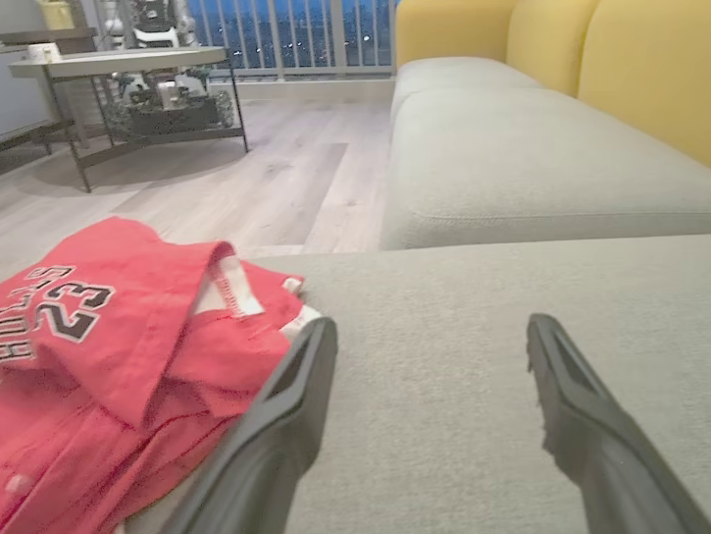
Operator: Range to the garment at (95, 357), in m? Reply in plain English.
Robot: In this image, the depth of the garment at (95, 357) is roughly 0.240m.
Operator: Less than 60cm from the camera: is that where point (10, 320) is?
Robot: yep
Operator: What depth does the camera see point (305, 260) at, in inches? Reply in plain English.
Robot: Measured from the camera, point (305, 260) is 18.9in away.
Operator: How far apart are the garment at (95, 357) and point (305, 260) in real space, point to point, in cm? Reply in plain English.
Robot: A straight line from the garment at (95, 357) to point (305, 260) would be 25.6cm long.
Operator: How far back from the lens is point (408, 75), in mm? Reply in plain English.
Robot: From the lens, point (408, 75) is about 2143mm away.
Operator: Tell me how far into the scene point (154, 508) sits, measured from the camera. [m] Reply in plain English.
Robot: In camera coordinates, point (154, 508) has a depth of 0.240m.
